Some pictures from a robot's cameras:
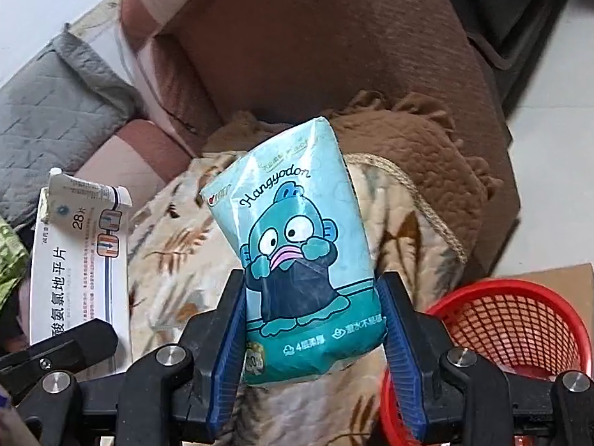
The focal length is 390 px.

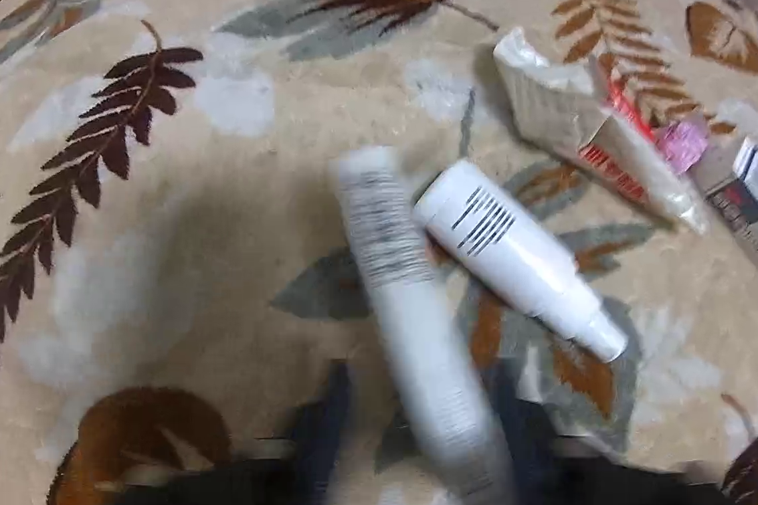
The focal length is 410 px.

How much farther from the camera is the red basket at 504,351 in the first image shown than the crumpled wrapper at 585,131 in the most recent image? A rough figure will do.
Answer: 26 centimetres.
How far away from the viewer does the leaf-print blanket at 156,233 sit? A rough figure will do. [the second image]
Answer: 14 centimetres.
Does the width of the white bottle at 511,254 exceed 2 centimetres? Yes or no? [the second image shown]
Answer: Yes.
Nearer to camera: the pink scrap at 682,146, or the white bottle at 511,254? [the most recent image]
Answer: The white bottle.
